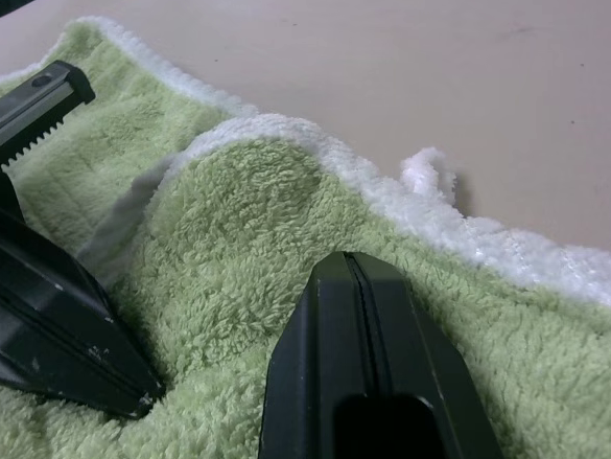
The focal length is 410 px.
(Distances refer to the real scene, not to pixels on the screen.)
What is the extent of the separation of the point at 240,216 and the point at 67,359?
4.7 cm

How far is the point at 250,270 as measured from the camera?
0.095 metres

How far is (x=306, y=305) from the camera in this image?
7.2 centimetres

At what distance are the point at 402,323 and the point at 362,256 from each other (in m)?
0.024

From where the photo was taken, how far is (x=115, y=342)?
8.5 cm

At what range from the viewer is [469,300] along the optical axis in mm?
84

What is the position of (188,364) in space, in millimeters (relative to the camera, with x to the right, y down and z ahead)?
(-24, 28, 86)

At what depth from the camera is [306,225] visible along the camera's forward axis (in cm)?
10.0

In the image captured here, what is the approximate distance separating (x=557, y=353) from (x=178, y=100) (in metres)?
0.161

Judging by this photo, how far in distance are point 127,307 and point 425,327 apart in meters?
0.068

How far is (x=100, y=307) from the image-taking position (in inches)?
3.50

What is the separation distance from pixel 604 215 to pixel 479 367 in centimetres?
6.4

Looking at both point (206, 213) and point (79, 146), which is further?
point (79, 146)

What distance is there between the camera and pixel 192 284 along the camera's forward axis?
0.095 m

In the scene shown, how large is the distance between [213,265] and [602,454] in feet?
0.261

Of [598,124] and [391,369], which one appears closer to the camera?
[391,369]

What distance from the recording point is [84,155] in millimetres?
164

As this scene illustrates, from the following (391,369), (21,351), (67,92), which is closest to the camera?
(391,369)

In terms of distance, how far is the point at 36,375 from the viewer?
8.2cm

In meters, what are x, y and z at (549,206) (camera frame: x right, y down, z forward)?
(0.068, -0.006, 0.113)

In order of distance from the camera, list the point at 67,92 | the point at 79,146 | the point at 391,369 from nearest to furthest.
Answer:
1. the point at 391,369
2. the point at 67,92
3. the point at 79,146

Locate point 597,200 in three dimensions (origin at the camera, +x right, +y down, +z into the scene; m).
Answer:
(0.080, -0.008, 0.112)

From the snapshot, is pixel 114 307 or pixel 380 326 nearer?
pixel 380 326
